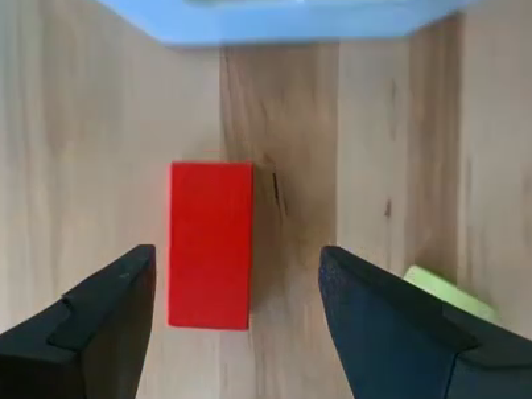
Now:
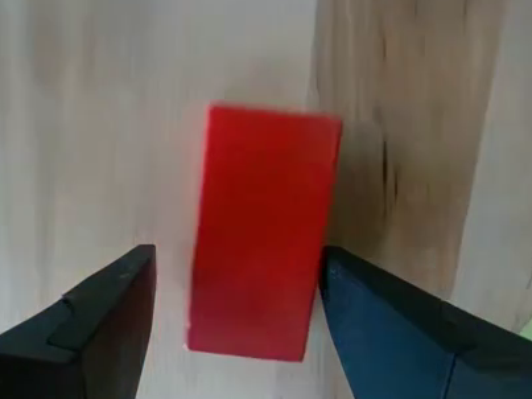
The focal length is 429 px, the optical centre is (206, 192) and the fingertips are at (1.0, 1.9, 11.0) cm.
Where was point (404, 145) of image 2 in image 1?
[287, 177]
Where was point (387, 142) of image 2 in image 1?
[276, 175]
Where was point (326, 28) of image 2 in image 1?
[228, 106]
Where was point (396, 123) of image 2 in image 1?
[280, 162]
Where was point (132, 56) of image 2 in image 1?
[113, 131]
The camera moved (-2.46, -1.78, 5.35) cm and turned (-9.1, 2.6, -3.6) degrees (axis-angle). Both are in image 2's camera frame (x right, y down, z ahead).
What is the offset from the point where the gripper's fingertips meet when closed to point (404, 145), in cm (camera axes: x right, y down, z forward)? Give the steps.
Match in image 1: (287, 177)
Lens distortion: small
Corrected for the turn = (287, 177) rotated by (9.1, -2.6, 3.6) degrees = (271, 113)
Shift in x = 271 - 404 = -133 px
Pixels from centre = 271 - 206 = 65 px
Depth = (focal length · move right - pixels from centre · move ahead) / shift = (429 · (-2.46) - 65 · 5.35) / (-133) = (-1055.34 - 347.75) / (-133) = -1403.09 / (-133) = 10.5 cm
Right of the camera = (x - centre x) · depth / focal length = (404 - 206) · 10.5 / 429 = 4.8 cm
Down from the camera = (y - centre y) · depth / focal length = (145 - 192) · 10.5 / 429 = -1.2 cm
Offset = (right, down, depth) - fingertips = (4.8, -1.2, 10.5) - (1.0, 1.9, 11.0) = (3.8, -3.1, -0.5) cm
Between the fingers? no
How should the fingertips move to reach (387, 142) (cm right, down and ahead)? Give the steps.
Match in image 1: (276, 175)
Lens distortion: small
Corrected for the turn = (276, 175) rotated by (9.1, -2.6, 3.6) degrees = (260, 110)
Shift in x = 260 - 387 = -127 px
Pixels from centre = 260 - 206 = 54 px
Depth = (focal length · move right - pixels from centre · move ahead) / shift = (429 · (-2.46) - 54 · 5.35) / (-127) = (-1055.34 - 288.9) / (-127) = -1344.24 / (-127) = 10.6 cm
Right of the camera = (x - centre x) · depth / focal length = (387 - 206) · 10.6 / 429 = 4.5 cm
Down from the camera = (y - centre y) · depth / focal length = (142 - 192) · 10.6 / 429 = -1.2 cm
Offset = (right, down, depth) - fingertips = (4.5, -1.2, 10.6) - (1.0, 1.9, 11.0) = (3.5, -3.1, -0.4) cm
Between the fingers? no
